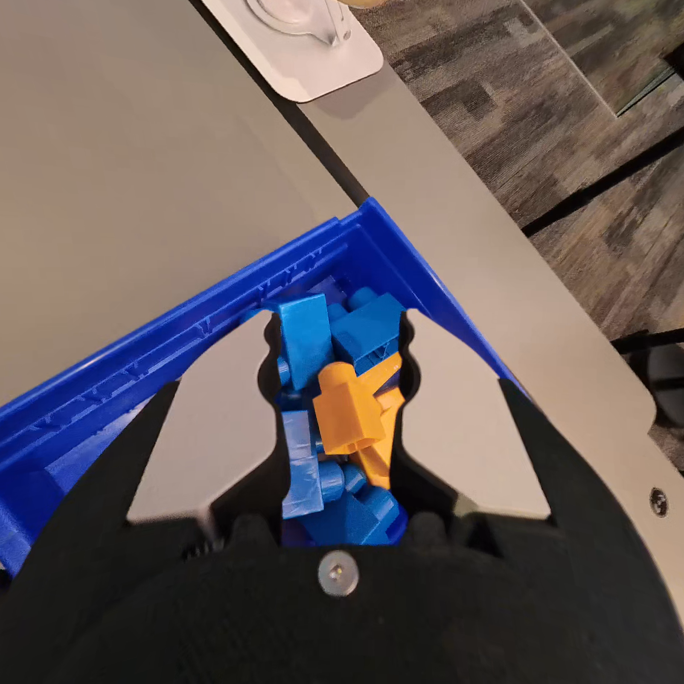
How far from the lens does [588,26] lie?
2.140 m

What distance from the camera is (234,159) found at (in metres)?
0.328

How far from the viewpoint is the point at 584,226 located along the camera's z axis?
163.6 cm

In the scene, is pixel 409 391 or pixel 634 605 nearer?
pixel 634 605

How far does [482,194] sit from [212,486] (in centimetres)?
46.8

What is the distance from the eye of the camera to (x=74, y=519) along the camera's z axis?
62 millimetres

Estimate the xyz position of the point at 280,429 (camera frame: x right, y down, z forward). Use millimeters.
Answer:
(-14, 20, 79)

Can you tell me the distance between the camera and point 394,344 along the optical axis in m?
0.268

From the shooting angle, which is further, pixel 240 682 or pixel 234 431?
pixel 234 431

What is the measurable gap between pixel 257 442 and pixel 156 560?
26 millimetres

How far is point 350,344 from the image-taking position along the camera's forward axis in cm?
25.2

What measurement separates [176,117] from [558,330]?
47.5 centimetres

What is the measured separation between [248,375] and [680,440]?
82.65 inches

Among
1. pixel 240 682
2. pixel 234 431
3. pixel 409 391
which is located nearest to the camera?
pixel 240 682

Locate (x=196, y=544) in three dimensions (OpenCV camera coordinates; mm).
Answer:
(-26, 36, 62)

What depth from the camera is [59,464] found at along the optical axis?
235 mm

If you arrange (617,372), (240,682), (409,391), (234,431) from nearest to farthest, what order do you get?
(240,682)
(234,431)
(409,391)
(617,372)

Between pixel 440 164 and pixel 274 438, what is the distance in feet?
1.432

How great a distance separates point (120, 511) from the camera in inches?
2.48

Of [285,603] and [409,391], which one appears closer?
[285,603]

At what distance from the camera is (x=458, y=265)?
0.390 meters

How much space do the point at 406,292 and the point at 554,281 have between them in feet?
0.908

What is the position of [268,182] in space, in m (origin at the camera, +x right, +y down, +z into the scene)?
(-0.072, -0.157, 0.334)
